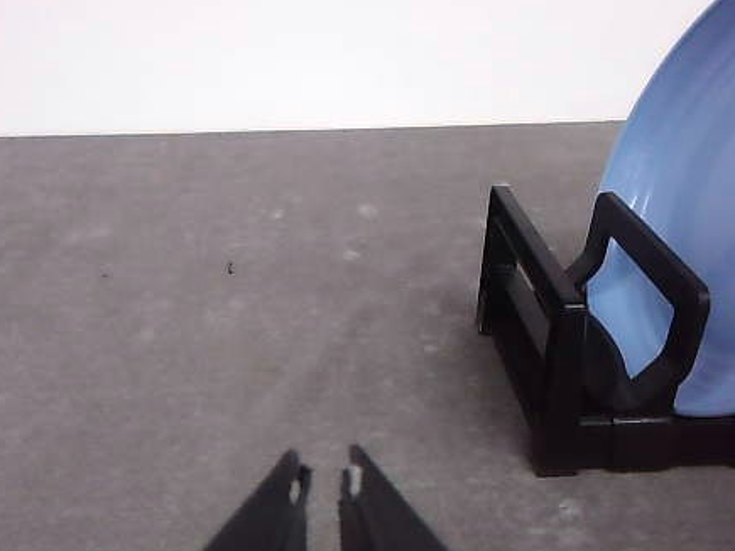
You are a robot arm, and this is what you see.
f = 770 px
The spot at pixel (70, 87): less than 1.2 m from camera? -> Yes.
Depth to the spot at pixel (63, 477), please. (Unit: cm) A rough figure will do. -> ~31 cm.
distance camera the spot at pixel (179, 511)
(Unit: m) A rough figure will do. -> ~0.29 m.
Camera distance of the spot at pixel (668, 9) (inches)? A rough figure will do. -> ~28 in.
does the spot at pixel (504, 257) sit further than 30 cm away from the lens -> Yes.
